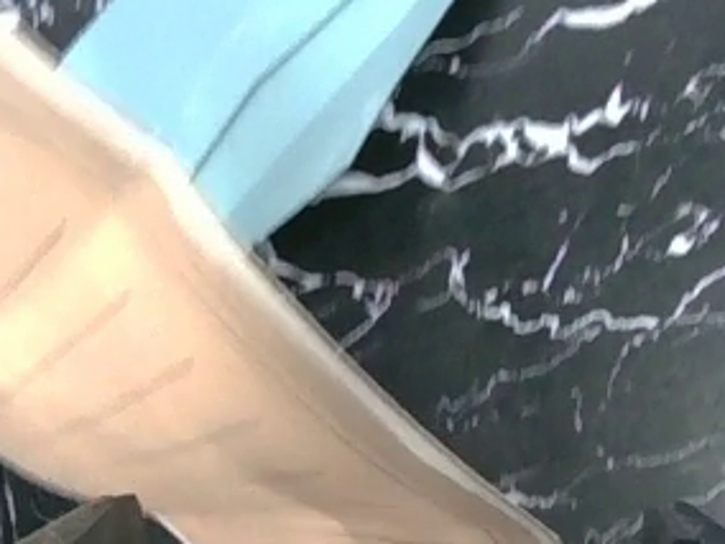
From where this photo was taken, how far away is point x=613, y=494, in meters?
0.371 m.
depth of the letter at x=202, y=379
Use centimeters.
15.8 cm.
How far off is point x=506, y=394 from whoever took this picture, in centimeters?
39.3 cm.
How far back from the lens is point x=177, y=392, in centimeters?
16.6 cm.
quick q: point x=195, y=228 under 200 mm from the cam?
Yes.
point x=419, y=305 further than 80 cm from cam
No.
